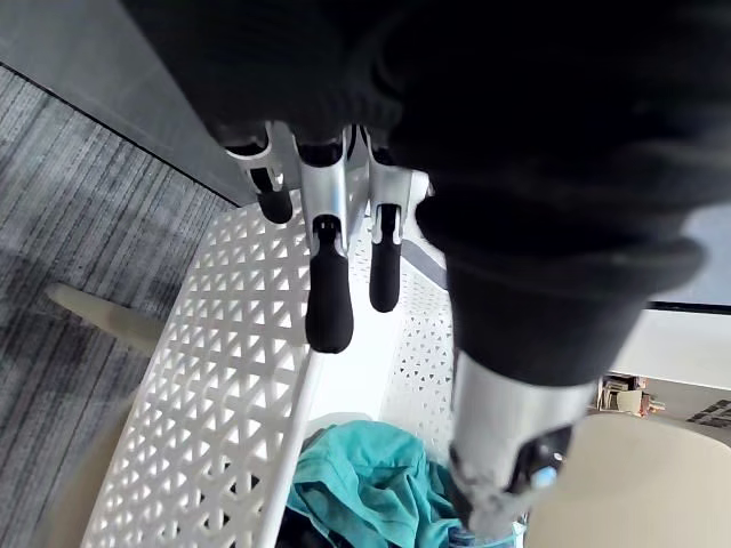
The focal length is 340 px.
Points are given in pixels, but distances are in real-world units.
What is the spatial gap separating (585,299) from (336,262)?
8.5 cm

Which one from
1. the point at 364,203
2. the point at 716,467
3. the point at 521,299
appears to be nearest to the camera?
the point at 521,299

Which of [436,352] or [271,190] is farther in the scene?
[436,352]

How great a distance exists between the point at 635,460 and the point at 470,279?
429mm

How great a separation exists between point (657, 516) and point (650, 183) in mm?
459

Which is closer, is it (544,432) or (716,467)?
(544,432)

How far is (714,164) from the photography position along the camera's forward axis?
0.04 meters

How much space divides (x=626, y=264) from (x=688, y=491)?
0.45 meters

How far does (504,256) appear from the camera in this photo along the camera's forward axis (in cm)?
5.1

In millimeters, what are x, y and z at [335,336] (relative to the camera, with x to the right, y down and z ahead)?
(-15, 20, 133)

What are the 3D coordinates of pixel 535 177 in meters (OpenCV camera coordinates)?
(0.022, -0.015, 0.046)

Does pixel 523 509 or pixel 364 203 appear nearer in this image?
pixel 523 509

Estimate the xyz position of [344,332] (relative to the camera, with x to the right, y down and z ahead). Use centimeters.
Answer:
(-1.2, 1.9, 13.4)

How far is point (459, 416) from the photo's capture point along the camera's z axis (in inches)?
2.61

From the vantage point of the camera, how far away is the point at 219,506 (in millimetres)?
135

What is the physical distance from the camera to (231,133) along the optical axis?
91 millimetres

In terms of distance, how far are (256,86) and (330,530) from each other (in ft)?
0.87

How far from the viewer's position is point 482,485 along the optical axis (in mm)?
62

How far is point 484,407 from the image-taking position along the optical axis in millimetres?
60

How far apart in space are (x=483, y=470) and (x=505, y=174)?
0.166ft

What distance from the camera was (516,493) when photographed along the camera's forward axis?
0.06m

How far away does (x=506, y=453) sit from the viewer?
59 mm

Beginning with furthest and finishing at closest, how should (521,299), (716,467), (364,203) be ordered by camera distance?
(716,467) → (364,203) → (521,299)
